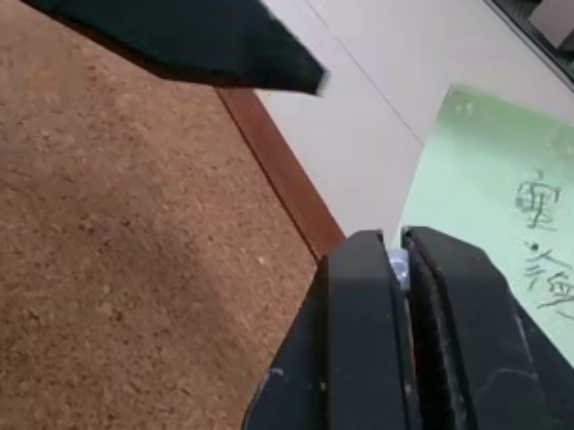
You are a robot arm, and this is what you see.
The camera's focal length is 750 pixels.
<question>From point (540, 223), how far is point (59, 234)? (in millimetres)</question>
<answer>Roughly 138 mm.</answer>
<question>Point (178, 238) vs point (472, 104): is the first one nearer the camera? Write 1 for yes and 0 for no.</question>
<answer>0</answer>
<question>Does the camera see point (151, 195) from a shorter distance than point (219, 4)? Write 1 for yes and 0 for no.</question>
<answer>0</answer>
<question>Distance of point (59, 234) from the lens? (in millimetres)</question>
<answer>Roughly 216 mm.</answer>
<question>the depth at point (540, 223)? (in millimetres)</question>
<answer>Roughly 136 mm.</answer>
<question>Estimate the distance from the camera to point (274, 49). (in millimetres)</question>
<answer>Roughly 130 mm.</answer>
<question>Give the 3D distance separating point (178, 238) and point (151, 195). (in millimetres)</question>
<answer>Roughly 19 mm.</answer>
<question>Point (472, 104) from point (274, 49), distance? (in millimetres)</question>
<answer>Roughly 42 mm.</answer>
